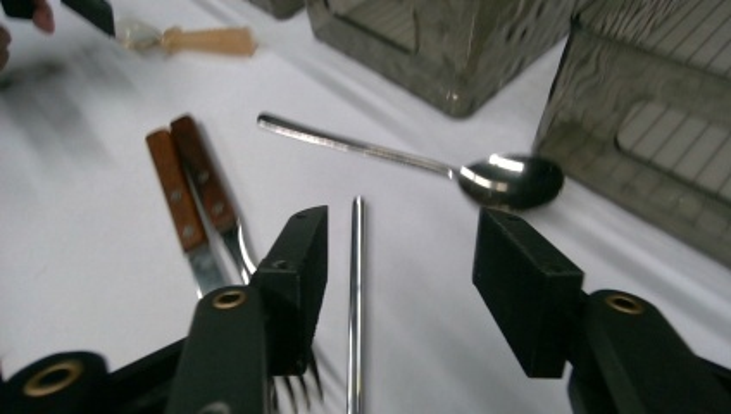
i need the depth for the metal chopstick @ (357, 294)
In m, please. Round it.
Answer:
0.17 meters
please estimate depth for the point at (123, 213)
In m, please. Round it.
Answer:
0.22 meters
closest to cam between the point at (492, 345) and the point at (700, 52)?
Answer:
the point at (492, 345)
From the metal chopstick @ (357, 294), how far is the point at (630, 50)? In m, please. Round it.
Answer:
0.14 meters
Measure the point at (543, 104) to the point at (587, 88), straight line. In m, please. Round it.
Answer:
0.07 meters
Find how much deeper the point at (587, 88) is than the point at (630, 50) in this image. In m, please. Round it.
Answer:
0.02 meters
Give the depth of the point at (361, 135) relative to the camera. In m, please. Round it.
Answer:
0.23 meters
